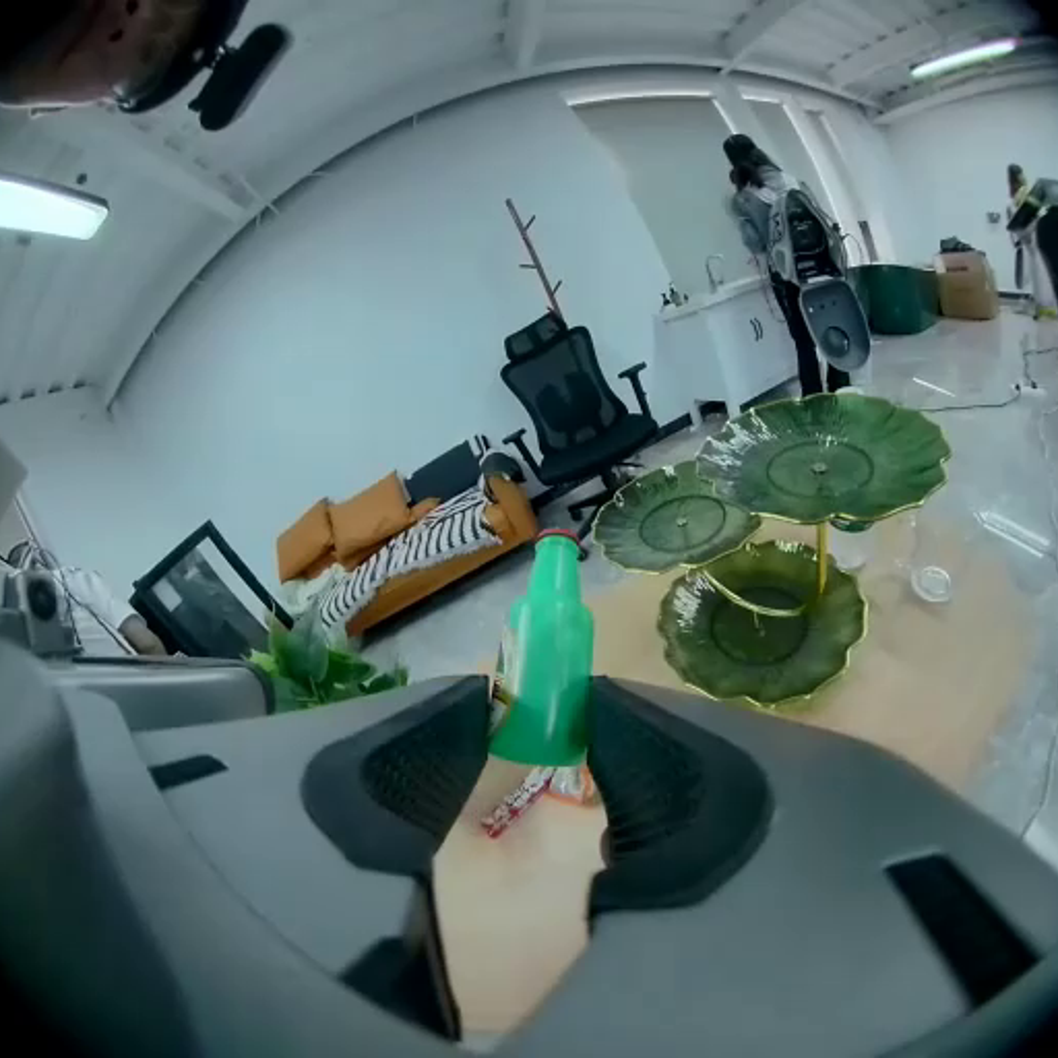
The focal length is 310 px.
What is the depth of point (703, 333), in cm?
145.2
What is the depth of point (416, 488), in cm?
189.2
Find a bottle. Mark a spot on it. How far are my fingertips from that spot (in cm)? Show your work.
Where the fingertips would meet: at (521, 672), depth ≈ 10.7 cm
Bottle: at (546, 660), depth ≈ 10.0 cm
Ahead = object depth − fingertip depth = 10.0 − 10.7 = -0.7 cm
Right of the fingertips ≈ 0.9 cm
Down from the fingertips ≈ -0.8 cm
Total distance = √(ahead² + right² + down²) = √((-0.7)² + 0.9² + (-0.8)²) = 1.4 cm
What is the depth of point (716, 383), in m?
1.614
